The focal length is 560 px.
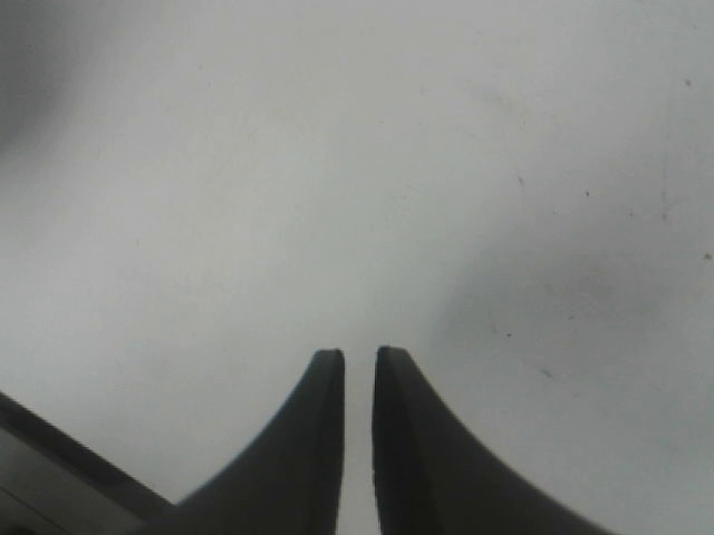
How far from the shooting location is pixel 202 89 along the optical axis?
247 mm

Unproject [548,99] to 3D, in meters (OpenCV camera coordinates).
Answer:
(0.080, -0.061, 0.235)

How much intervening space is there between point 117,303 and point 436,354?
0.144 meters

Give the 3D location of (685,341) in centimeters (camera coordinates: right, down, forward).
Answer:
(13.6, 4.0, 23.4)

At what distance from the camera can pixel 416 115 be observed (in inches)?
9.44

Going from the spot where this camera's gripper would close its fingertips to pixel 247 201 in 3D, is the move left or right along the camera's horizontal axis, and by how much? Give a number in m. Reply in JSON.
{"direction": "left", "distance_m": 0.049}

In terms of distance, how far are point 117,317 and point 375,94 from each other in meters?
0.152

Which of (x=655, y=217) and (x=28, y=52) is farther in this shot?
(x=28, y=52)

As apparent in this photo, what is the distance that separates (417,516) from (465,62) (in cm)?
20.7

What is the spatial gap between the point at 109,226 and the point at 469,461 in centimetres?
22.0

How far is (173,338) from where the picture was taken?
0.822 feet

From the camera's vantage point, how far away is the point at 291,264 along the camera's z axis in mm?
245

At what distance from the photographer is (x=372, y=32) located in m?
0.241

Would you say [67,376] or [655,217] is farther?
[67,376]

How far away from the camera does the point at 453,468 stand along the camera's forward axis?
0.074m

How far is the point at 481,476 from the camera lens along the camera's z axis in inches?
2.83

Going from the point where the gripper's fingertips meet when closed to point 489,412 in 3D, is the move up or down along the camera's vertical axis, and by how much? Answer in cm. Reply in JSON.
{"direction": "down", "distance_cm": 4.1}

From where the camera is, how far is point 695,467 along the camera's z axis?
0.235 m

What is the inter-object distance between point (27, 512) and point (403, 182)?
22.9cm

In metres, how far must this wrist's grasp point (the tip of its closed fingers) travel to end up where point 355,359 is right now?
0.125

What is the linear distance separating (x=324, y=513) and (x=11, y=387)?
0.244 meters

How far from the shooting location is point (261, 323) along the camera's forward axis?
0.247 metres

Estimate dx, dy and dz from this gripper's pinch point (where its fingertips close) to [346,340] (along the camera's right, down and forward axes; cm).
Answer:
(-0.5, 1.0, 12.4)

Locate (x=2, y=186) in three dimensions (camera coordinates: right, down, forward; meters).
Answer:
(-0.161, -0.027, 0.256)
